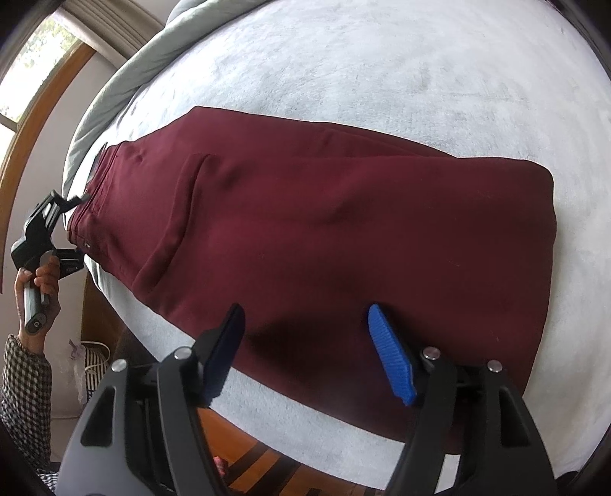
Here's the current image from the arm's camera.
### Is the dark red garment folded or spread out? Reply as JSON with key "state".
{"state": "folded"}

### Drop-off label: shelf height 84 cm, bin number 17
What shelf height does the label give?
The label gives a shelf height of 84 cm.

### Can you tell me which is farther away, the spot at pixel [153, 95] or the spot at pixel [368, 128]? Answer in a sentence.
Of the spot at pixel [153, 95] and the spot at pixel [368, 128], the more remote from the camera is the spot at pixel [153, 95].

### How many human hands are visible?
One human hand is visible.

### Given 0.3 meters, is the pants @ [324, 236] nearer the camera than that? Return a boolean.
True

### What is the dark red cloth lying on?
The dark red cloth is lying on a white bed-like surface.

